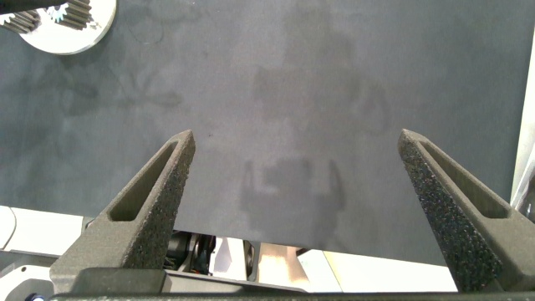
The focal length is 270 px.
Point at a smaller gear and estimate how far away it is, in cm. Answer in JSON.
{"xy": [69, 13], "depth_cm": 32.4}
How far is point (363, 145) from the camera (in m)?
0.333
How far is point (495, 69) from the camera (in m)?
0.325
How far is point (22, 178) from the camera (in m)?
0.353
